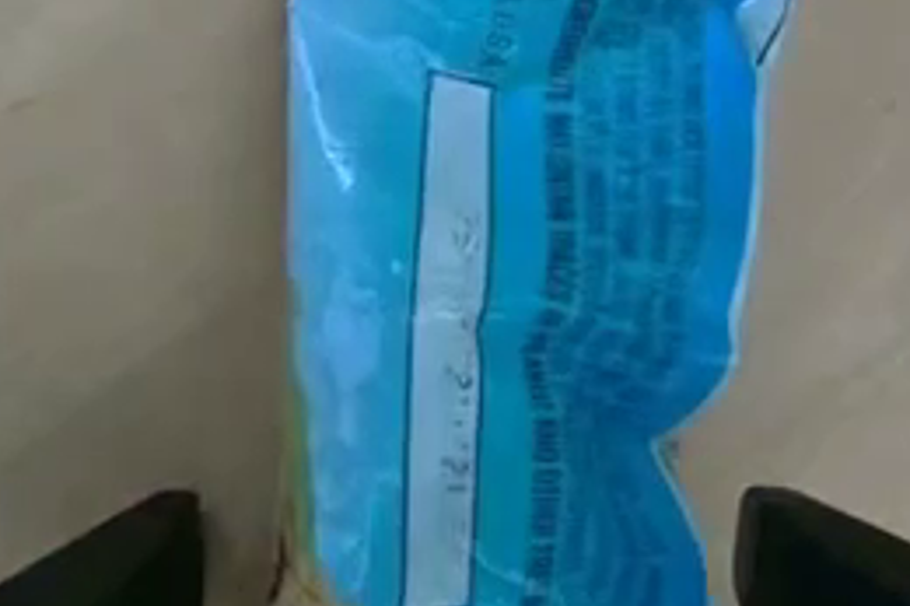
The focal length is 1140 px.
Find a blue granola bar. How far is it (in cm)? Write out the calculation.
Position in the image: (561, 260)
Opposite edges: (287, 226), (738, 305)
Size in pixels = sqrt((738 - 287)**2 + (305 - 226)**2) = 458 px
True size ~ 3.8 cm
Distance from the camera = focal length * true size / size in pixels = 1140 * 3.8 / 458 = 9.5 cm
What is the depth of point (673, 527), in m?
0.100
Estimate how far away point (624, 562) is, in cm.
9.7
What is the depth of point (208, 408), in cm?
10.9
